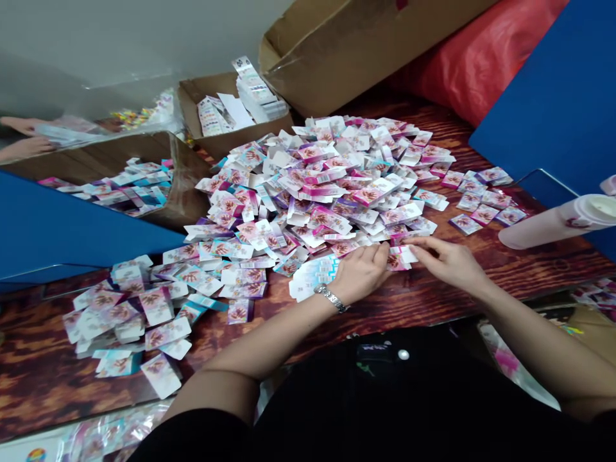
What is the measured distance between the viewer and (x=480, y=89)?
0.421 meters

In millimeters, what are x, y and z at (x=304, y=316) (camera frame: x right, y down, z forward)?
(-3, 161, 288)

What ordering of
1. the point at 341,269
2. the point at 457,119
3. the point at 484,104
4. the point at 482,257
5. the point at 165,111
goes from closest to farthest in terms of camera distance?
1. the point at 341,269
2. the point at 482,257
3. the point at 484,104
4. the point at 457,119
5. the point at 165,111

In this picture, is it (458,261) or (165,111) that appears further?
(165,111)

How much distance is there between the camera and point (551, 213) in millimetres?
269

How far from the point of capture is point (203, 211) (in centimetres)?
51.0

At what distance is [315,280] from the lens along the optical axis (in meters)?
0.420

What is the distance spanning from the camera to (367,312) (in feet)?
1.254

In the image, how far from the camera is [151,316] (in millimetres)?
433

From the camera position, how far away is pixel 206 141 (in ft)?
1.852

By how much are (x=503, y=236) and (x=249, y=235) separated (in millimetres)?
563

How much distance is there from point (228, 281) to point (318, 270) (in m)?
0.185

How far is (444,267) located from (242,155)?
1.650ft

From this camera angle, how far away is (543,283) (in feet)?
1.093

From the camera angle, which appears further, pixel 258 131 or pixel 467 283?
pixel 258 131

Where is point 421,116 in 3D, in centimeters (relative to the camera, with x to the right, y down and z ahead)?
(38.2, -50.9, 61.6)

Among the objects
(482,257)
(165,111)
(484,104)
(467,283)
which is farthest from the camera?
(165,111)

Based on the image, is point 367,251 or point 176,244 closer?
point 367,251

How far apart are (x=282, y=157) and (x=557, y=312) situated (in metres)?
0.820

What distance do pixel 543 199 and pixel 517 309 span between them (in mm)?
398

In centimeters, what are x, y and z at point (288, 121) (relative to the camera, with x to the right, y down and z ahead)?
(-4.8, -39.1, 55.3)

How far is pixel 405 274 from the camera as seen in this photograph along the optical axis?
0.398 m

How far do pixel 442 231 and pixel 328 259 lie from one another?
280 mm
